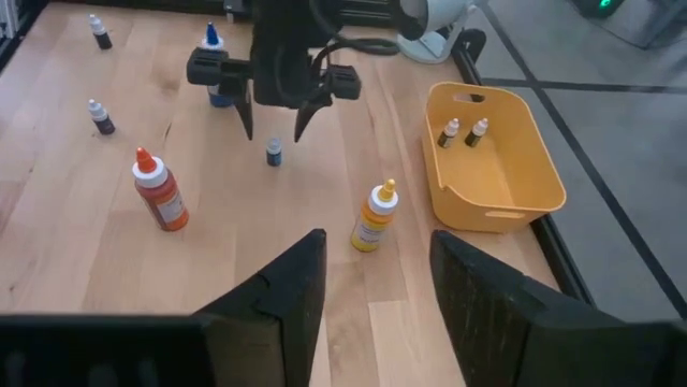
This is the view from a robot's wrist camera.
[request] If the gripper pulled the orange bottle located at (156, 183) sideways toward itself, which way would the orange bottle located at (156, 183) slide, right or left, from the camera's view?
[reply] Right
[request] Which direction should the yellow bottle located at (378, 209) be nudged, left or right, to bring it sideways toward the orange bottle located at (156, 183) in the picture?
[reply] Left
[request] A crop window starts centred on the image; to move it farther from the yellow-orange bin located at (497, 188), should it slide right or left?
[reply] Left
